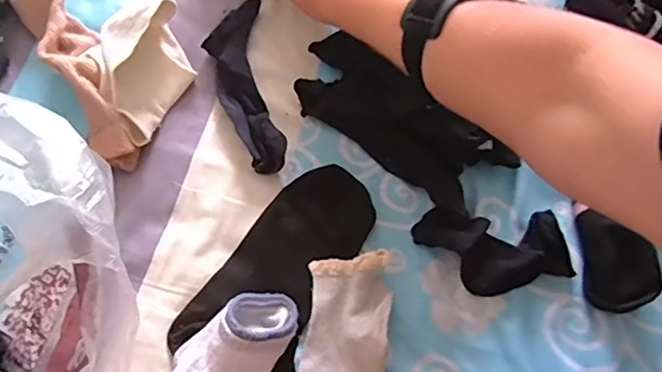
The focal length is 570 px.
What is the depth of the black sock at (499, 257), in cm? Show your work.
Edges: (413, 242), (567, 247)
True size ~ 12.3 cm
Apparent size = sqrt((567 - 413)**2 + (247 - 242)**2) = 154 px
Distance from the camera = focal length * true size / apparent size = 570 * 12.3 / 154 = 45.5 cm
